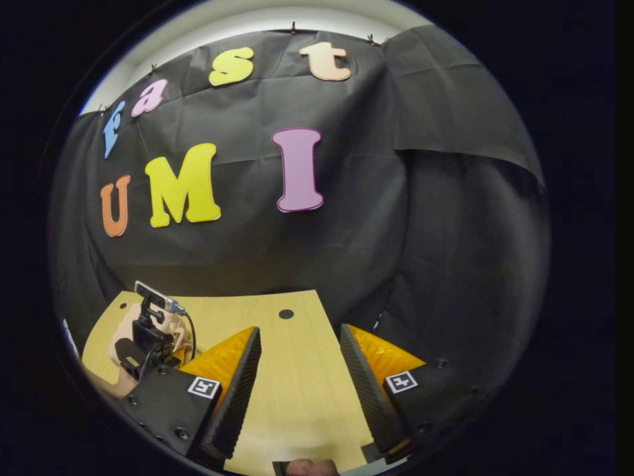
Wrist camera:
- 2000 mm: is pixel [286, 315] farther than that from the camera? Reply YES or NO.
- NO.
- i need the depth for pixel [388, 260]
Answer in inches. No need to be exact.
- 37 in.
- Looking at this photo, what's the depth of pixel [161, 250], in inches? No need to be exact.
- 28 in.
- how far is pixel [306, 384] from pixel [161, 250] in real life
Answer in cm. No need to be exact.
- 78 cm.
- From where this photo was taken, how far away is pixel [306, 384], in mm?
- 457 mm.
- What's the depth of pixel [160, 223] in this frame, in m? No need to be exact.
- 0.70 m.
